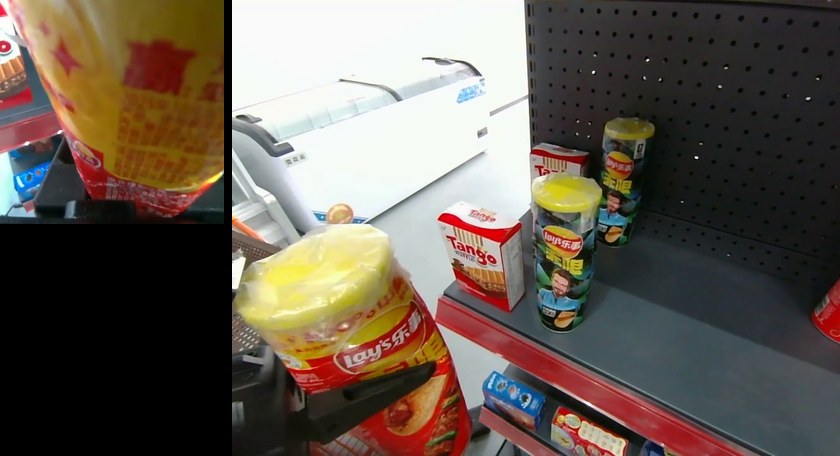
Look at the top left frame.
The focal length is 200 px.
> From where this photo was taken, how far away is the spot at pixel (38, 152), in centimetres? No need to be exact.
64 centimetres.
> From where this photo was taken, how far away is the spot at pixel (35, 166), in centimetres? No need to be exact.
61 centimetres.
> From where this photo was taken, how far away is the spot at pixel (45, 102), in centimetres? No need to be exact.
29 centimetres.
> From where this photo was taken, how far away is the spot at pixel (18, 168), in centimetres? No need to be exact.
61 centimetres.
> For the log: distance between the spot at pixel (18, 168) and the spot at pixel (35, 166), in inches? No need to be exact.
2 inches.
